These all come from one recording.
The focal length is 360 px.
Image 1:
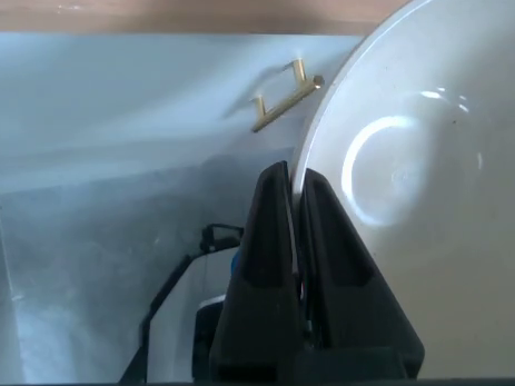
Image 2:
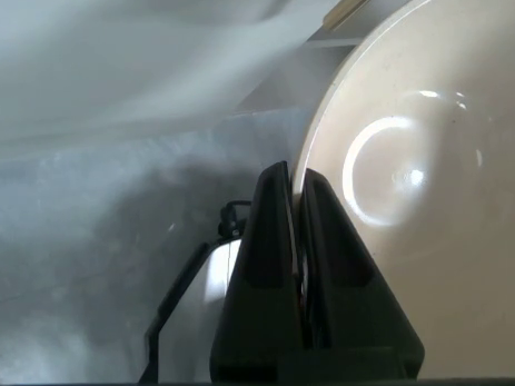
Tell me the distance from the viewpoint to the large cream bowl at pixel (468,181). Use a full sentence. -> Measured from the camera, the large cream bowl at pixel (468,181) is 17.0 centimetres away.
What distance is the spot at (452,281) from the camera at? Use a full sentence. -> Looking through the camera, the spot at (452,281) is about 16.9 centimetres away.
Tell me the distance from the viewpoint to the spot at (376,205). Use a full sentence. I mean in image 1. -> The spot at (376,205) is at a depth of 16.6 centimetres.
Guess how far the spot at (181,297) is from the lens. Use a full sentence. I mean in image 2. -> The distance from the camera to the spot at (181,297) comes out to 49.3 centimetres.
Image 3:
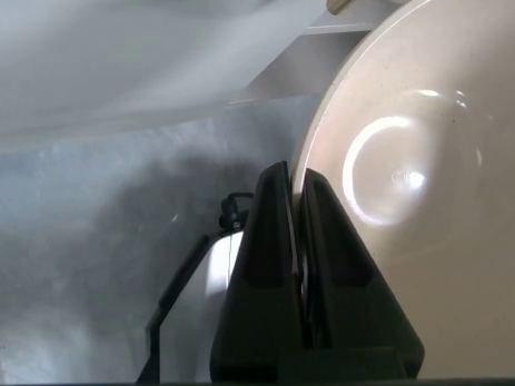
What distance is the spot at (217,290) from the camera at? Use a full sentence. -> The camera sees the spot at (217,290) at a depth of 50.0 centimetres.
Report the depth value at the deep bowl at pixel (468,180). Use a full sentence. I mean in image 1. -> Seen from the camera, the deep bowl at pixel (468,180) lies at a depth of 16.8 centimetres.
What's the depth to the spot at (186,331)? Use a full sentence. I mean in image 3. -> The spot at (186,331) has a depth from the camera of 49.0 centimetres.
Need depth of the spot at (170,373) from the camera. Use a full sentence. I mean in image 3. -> Looking through the camera, the spot at (170,373) is about 48.6 centimetres away.
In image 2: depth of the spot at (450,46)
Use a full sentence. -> The spot at (450,46) is at a depth of 14.0 centimetres.
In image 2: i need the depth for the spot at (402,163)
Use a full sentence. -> The distance from the camera to the spot at (402,163) is 16.8 centimetres.
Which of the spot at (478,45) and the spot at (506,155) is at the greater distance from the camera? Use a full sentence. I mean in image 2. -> Out of the spot at (478,45) and the spot at (506,155), the one further from the camera is the spot at (506,155).
